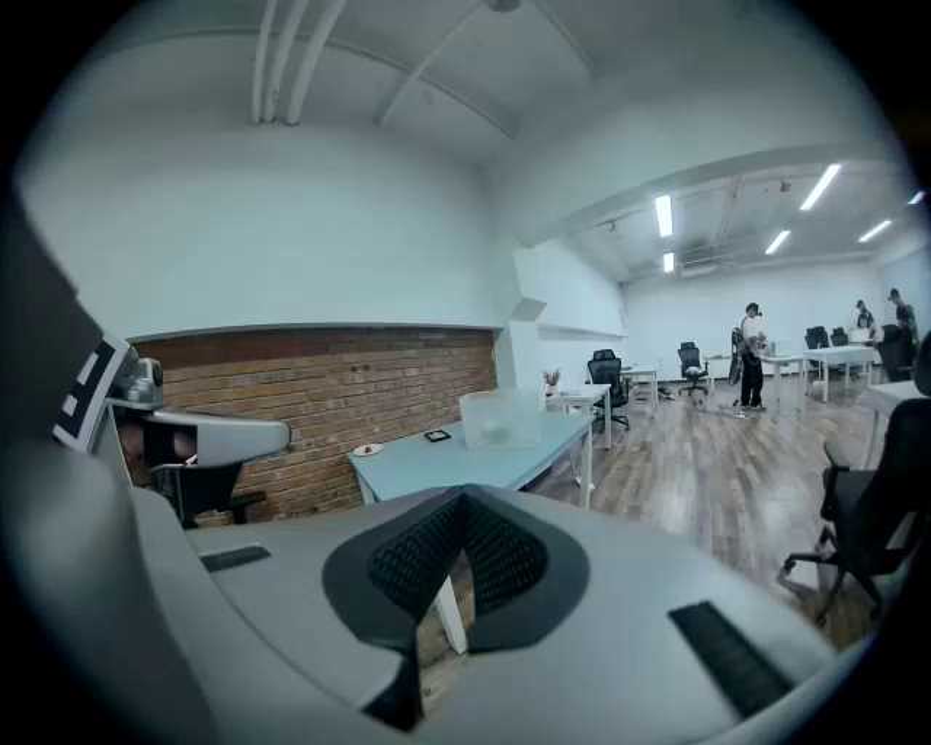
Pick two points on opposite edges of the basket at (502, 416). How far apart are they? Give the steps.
Physical size ~ 33.4 cm
Edges: (462, 420), (540, 418)
Size in the image = sqrt((540 - 462)**2 + (420 - 418)**2) = 78 px
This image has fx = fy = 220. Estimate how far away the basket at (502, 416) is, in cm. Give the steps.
Depth = focal length * physical size / size in the image = 220 * 33.4 / 78 = 94.2 cm
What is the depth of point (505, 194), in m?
1.57
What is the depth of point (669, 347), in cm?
406.7
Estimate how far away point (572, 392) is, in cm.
192.8
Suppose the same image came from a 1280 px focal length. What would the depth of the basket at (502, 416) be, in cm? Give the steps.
Depth = focal length * physical size / size in the image = 1280 * 33.4 / 78 = 548.1 cm
